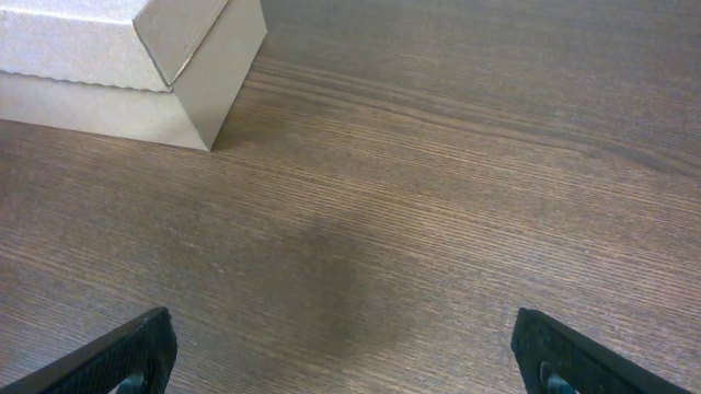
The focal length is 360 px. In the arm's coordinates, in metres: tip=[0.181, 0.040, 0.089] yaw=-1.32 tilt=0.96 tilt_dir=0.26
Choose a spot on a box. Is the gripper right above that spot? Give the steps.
Box: at (123, 67)
Spot straight below the gripper: (350, 363)
Error right in the picture: about -0.123 m
Error up in the picture: about 0.136 m
Picture right, in the arm's axes = (cos(yaw), sin(yaw)) = (cos(-1.32), sin(-1.32)) = (0.248, -0.969)
Picture up, in the arm's axes = (-sin(yaw), cos(yaw)) = (0.969, 0.248)
Move = error right * picture right + error up * picture up = -0.123 * (0.248, -0.969) + 0.136 * (0.969, 0.248) = (0.101, 0.153) m
New position = tip + move = (0.181, 0.040) + (0.101, 0.153) = (0.282, 0.193) m
Length of the move = sqrt(0.101^2 + 0.153^2) = 0.183 m
Lined up (within 0.02 m)? 0.183 >= 0.02, so no
